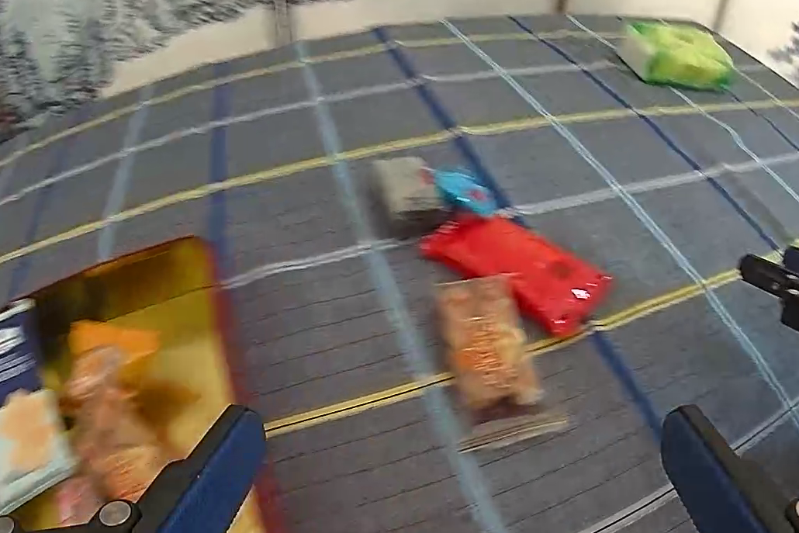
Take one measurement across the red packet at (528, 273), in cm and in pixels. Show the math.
Physical span ≈ 11.1 cm
Edges: (446, 224), (591, 311)
Apparent span = √((591 − 446)² + (311 − 224)²) = 169 px
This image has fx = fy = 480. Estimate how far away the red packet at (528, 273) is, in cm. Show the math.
Depth = focal length × physical span ÷ apparent span = 480 × 11.1 ÷ 169 = 31.5 cm
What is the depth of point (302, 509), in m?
0.204
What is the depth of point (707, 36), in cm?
52.6
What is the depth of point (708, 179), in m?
0.401
